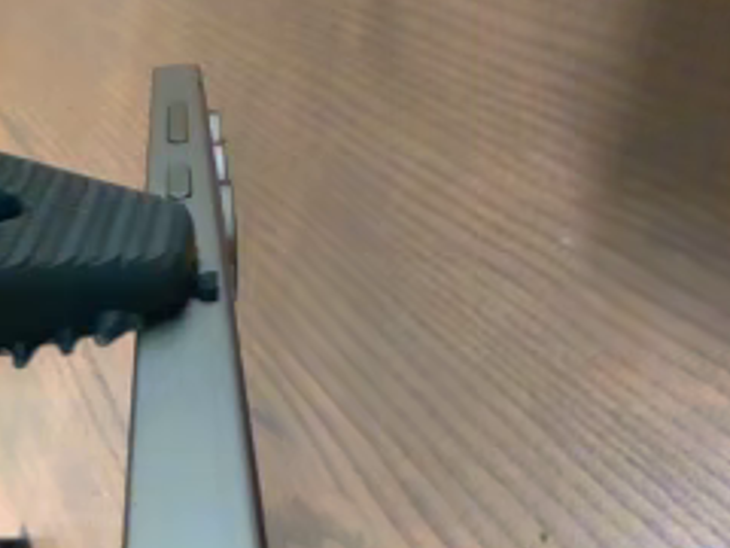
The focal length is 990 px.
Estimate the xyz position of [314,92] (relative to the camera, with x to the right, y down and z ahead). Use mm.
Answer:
(-17, -58, 324)

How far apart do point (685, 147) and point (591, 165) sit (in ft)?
0.078

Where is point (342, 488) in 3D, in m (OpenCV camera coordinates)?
(-0.008, 0.063, 0.293)

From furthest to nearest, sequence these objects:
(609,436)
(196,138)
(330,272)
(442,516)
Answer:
(330,272) > (442,516) > (609,436) > (196,138)

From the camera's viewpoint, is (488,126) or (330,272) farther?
(330,272)

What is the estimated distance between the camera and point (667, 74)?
0.215 m

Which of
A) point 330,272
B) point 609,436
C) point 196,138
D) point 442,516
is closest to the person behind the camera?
point 196,138

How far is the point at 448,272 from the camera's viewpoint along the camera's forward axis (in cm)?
26.2

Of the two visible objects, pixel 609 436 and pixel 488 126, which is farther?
pixel 488 126

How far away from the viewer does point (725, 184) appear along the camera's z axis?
0.201 meters

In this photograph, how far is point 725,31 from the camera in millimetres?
205

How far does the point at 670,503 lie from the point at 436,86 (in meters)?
0.125

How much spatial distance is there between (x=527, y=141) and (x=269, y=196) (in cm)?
12.1

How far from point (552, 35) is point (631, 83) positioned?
28 mm

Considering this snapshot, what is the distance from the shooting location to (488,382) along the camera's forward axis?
0.247 metres

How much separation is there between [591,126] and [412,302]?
0.070 metres

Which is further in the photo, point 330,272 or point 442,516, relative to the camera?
point 330,272

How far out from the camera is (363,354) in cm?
29.0

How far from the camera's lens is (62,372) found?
515mm

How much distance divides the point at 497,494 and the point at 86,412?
29.1 cm

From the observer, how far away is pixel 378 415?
281 mm

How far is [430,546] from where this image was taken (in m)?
0.259

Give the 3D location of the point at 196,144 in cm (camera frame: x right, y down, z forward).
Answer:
(-2.4, -1.8, 13.8)
